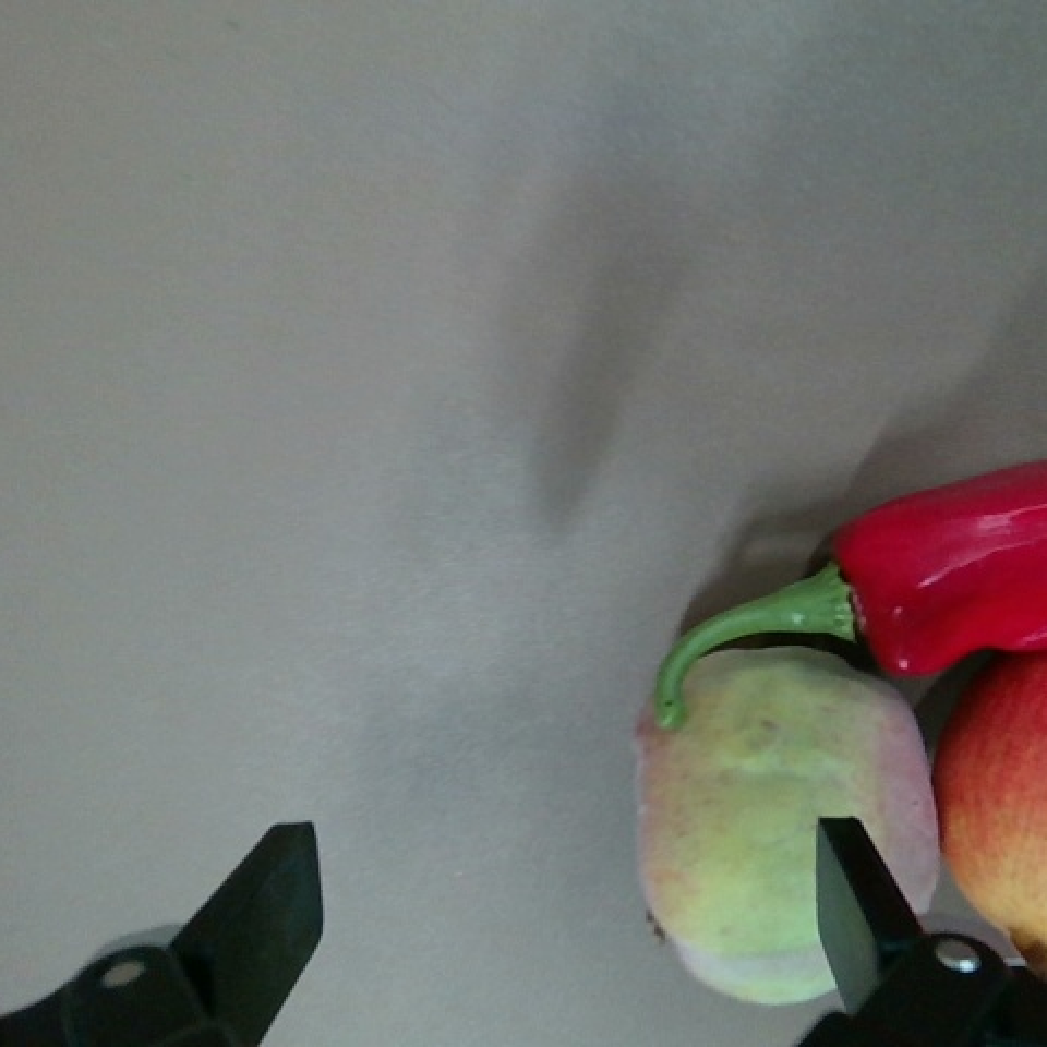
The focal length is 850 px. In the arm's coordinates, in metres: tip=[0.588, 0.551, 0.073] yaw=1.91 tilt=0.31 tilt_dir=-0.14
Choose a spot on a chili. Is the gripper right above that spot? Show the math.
Chili: pixel (1043, 555)
Where the gripper would land: (616, 662)
Gap right in the picture ~ 0.090 m
Gap up in the picture ~ 0.048 m
Picture right, in the arm's axes = (cos(yaw), sin(yaw)) = (cos(1.91), sin(1.91)) = (-0.333, 0.943)
Picture up, in the arm's axes = (-sin(yaw), cos(yaw)) = (-0.943, -0.333)
Move = gap right * picture right + gap up * picture up = 0.090 * (-0.333, 0.943) + 0.048 * (-0.943, -0.333) = (-0.075, 0.069) m
Target = tip + move = (0.588, 0.551) + (-0.075, 0.069) = (0.513, 0.620) m
Distance to move = sqrt((-0.075)**2 + 0.069**2) = 0.102 m
Lined up (within 0.02 m)? 0.102 >= 0.02, so no
